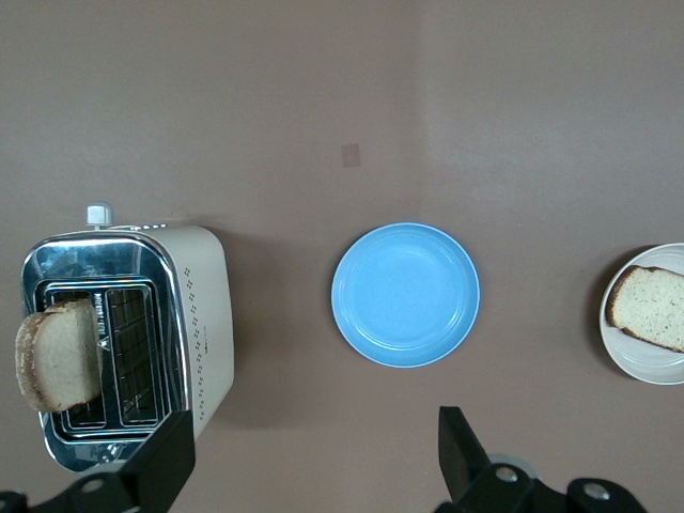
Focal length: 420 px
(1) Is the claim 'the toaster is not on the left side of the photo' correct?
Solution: No.
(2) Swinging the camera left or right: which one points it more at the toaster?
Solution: Left.
